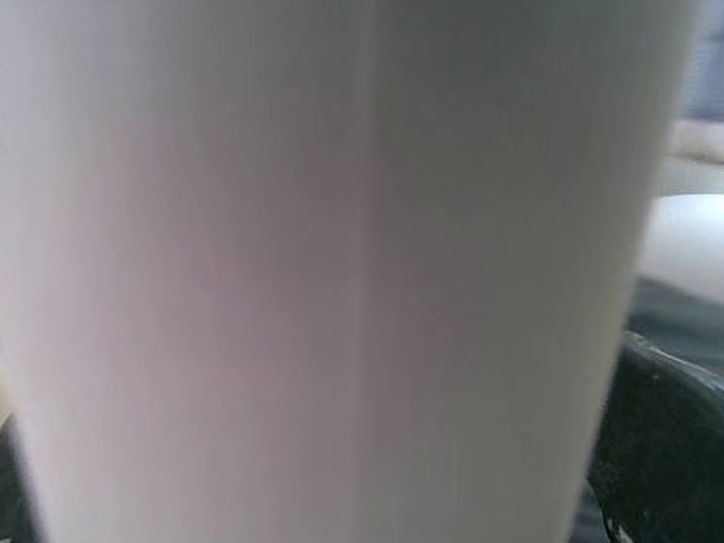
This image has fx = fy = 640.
What's the depth to the surface at (313, 254)? Answer in inches. Digits only.
1.9

Does the surface at (221, 27) fall at a range of less than 3 inches from the camera?
yes

Report the depth value at the surface at (651, 409). Answer in inches. Digits only.
2.8

Looking at this photo, what's the depth of the surface at (164, 274)? Answer in inches. Digits only.
1.9

What depth does the camera see the surface at (147, 75) at? Answer in inches. Digits only.
1.7

5.5 inches — is the surface at (635, 360) closer than that to the camera?
yes

Compute the depth of the surface at (124, 27) in camera coordinates. Answer in inches. Digits only.
1.7

